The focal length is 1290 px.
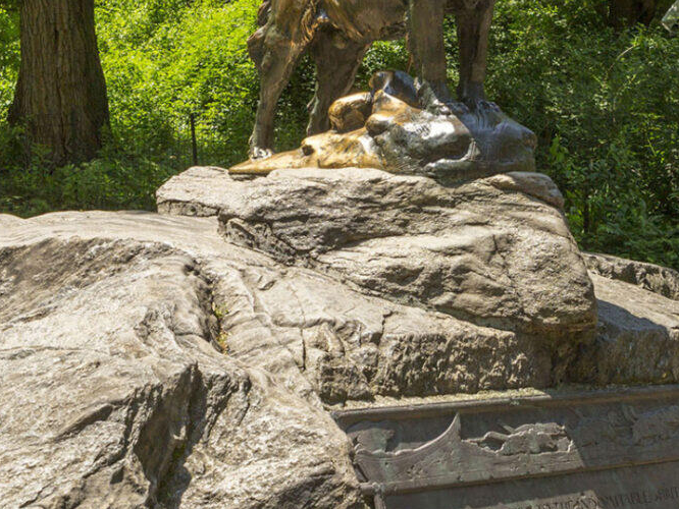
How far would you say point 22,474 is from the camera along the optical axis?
9.63ft

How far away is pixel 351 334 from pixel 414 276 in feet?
1.27

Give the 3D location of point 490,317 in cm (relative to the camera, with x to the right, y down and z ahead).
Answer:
(46, 19, 391)

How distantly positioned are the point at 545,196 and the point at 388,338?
88 cm

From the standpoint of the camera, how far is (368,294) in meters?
3.98

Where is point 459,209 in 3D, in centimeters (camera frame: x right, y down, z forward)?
(39, -15, 417)

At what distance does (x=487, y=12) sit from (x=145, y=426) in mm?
2086

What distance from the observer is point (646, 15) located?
15.2 metres

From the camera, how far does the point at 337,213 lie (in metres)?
4.16

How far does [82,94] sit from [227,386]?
8.35 metres

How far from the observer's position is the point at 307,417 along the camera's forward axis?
3.36 meters

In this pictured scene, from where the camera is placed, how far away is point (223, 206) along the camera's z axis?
4.38m

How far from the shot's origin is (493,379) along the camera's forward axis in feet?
12.7

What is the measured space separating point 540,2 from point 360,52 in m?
10.8

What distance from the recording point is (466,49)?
14.8ft

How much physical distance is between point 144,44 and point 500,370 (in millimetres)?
16805

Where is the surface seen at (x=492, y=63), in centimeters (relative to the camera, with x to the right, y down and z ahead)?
(168, -209, 1394)

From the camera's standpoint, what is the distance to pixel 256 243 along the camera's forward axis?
13.9 feet
